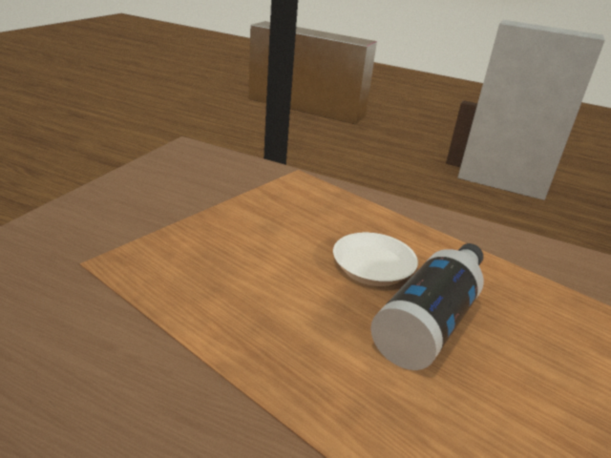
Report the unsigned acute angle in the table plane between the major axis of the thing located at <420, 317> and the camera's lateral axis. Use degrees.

Approximately 55°.

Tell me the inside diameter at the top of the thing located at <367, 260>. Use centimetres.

Approximately 10 centimeters.

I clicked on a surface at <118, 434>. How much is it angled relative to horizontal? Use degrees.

Approximately 0°.

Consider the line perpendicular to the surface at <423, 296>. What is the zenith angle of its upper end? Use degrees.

Approximately 0°.

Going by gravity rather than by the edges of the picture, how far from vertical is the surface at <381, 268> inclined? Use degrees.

Approximately 90°.

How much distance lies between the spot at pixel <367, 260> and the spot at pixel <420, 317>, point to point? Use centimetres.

Approximately 18 centimeters.

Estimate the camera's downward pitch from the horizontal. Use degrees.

Approximately 32°.

